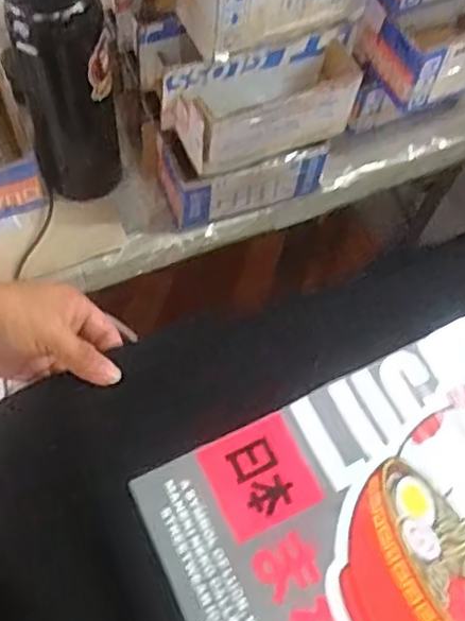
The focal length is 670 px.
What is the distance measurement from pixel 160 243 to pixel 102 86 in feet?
0.557

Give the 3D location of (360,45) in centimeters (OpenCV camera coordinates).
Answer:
(12.8, -26.6, 67.5)

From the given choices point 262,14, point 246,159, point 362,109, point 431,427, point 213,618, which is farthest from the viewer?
point 362,109

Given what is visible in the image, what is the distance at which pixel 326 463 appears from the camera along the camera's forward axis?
455mm

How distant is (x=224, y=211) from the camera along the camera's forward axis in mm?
680

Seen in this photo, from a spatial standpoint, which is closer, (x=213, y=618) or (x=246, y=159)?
(x=213, y=618)

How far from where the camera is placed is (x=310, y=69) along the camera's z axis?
64.3 cm

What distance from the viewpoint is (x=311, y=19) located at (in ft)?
1.918

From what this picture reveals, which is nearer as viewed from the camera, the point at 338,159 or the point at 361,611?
the point at 361,611

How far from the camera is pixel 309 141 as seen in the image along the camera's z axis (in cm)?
64.2

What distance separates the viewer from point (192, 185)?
622 mm

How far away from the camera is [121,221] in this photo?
688mm

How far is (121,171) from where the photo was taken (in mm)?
701

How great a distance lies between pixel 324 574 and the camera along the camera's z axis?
0.421 meters

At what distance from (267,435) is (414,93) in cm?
38.8

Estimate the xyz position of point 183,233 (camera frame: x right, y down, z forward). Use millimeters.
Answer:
(-51, -79, 683)

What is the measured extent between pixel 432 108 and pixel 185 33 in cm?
32.7

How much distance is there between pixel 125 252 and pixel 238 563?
0.355 meters

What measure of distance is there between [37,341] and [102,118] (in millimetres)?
305

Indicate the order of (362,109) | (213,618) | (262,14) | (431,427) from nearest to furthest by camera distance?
1. (213,618)
2. (431,427)
3. (262,14)
4. (362,109)

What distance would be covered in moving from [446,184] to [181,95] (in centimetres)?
59.7

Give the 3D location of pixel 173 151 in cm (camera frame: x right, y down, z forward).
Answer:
(-5.8, -15.7, 65.8)
